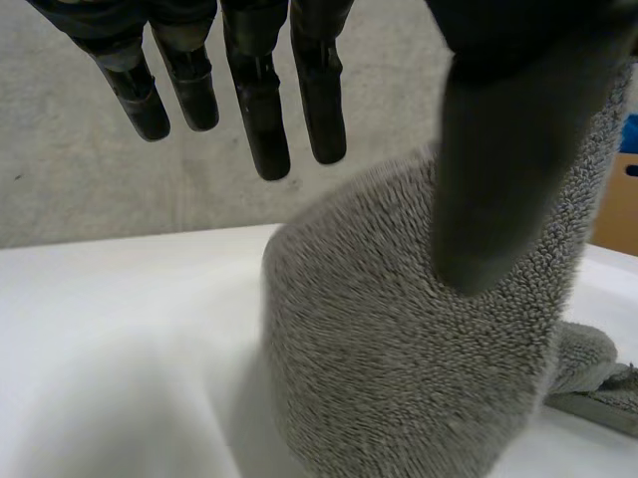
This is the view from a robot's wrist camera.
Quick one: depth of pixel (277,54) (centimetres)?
That's 66.4 centimetres.
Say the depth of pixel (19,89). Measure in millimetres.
Roughly 512 millimetres.
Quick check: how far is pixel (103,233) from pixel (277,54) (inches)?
16.2 inches or so.
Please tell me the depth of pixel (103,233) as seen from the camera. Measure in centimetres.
Maybe 60.8 centimetres.
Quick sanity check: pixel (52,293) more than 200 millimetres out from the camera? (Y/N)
Y
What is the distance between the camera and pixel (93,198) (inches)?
Roughly 23.2 inches from the viewpoint.
